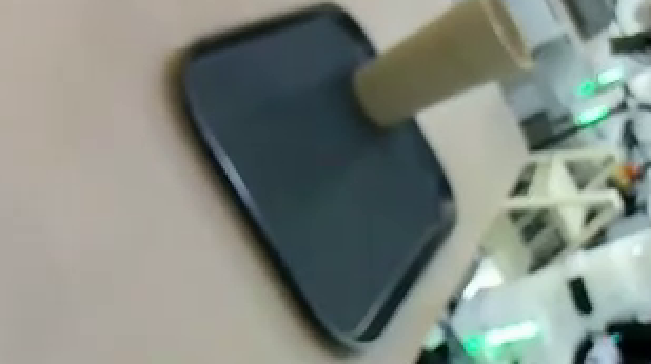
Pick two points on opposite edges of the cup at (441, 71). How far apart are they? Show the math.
Real span ~ 6.8 cm
Edge pixels: (424, 29), (451, 95)
Span in the image = sqrt((451 - 424)**2 + (95 - 29)**2) = 71 px
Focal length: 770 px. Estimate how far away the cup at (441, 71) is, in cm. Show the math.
Distance = focal length * real span / span in the image = 770 * 6.8 / 71 = 73.7 cm
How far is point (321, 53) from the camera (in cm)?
70.6
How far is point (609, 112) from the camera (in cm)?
263.5
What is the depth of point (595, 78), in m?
2.869
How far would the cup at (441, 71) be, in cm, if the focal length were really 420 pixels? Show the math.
Distance = focal length * real span / span in the image = 420 * 6.8 / 71 = 40.2 cm
